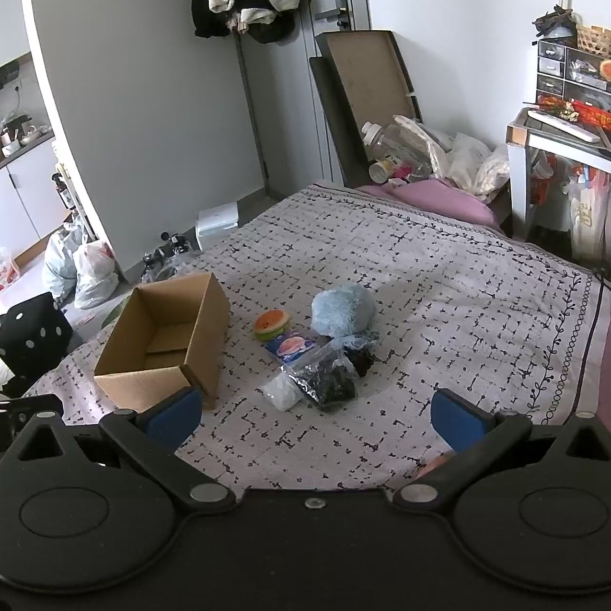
### In a left-to-right scan of the image, is the brown cardboard box seen at column 165, row 346 met before or after the midpoint?
Before.

### Ignoring the half of the frame that the part of the brown cardboard box seen at column 165, row 346 is missing from, which half remains to look at, left or right?
Left.

